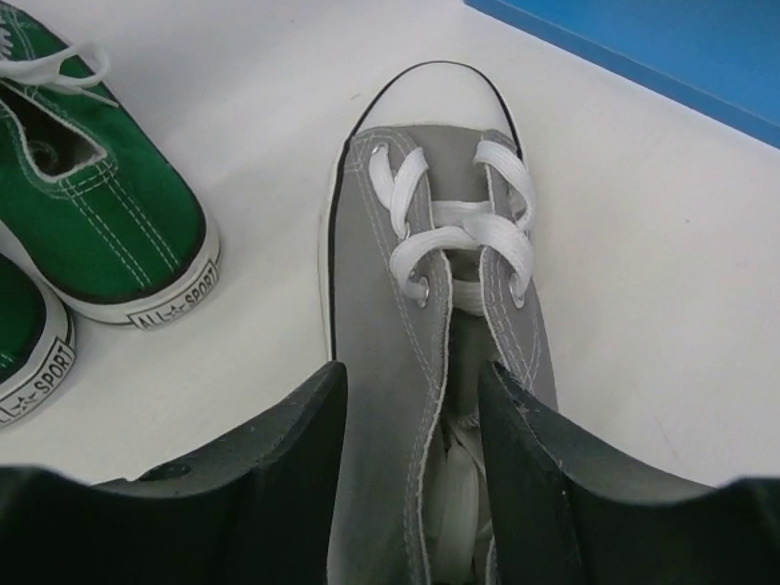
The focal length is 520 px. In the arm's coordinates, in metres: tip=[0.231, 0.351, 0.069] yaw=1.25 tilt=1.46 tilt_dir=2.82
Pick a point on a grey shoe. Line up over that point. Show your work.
Grey shoe: pixel (431, 293)
Going straight down, the gripper lands at: (413, 372)
Error right in the image ≈ 0.005 m
Error up in the image ≈ 0.023 m
Image right, in the arm's axes = (cos(yaw), sin(yaw)) = (cos(1.25), sin(1.25)) = (0.315, 0.949)
Image up, in the arm's axes = (-sin(yaw), cos(yaw)) = (-0.949, 0.315)
Move = error right × image right + error up × image up = 0.005 × (0.315, 0.949) + 0.023 × (-0.949, 0.315) = (-0.020, 0.012) m
Target = tip + move = (0.231, 0.351) + (-0.020, 0.012) = (0.211, 0.363) m
Length of the move = √((-0.020)² + 0.012²) = 0.023 m
Already lined up (within 0.02 m)? 0.023 ≥ 0.02, so no
